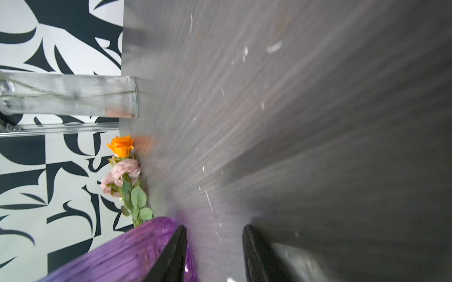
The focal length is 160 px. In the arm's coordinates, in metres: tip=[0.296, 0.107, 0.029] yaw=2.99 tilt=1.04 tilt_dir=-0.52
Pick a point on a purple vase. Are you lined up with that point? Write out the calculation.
Purple vase: at (123, 260)
Where the gripper would land if lowered vertically: (238, 221)
Error right in the image ~ -0.092 m
Error up in the image ~ -0.067 m
Image right, in the arm's axes = (cos(yaw), sin(yaw)) = (cos(2.99), sin(2.99)) = (-0.989, 0.151)
Image up, in the arm's axes = (-sin(yaw), cos(yaw)) = (-0.151, -0.989)
Move = error right * image right + error up * image up = -0.092 * (-0.989, 0.151) + (-0.067) * (-0.151, -0.989) = (0.101, 0.052) m
Goal = tip + move = (0.296, 0.107) + (0.101, 0.052) = (0.397, 0.159) m
Length of the move = sqrt(0.101**2 + 0.052**2) = 0.114 m
Lined up (within 0.02 m)? 0.114 >= 0.02, so no
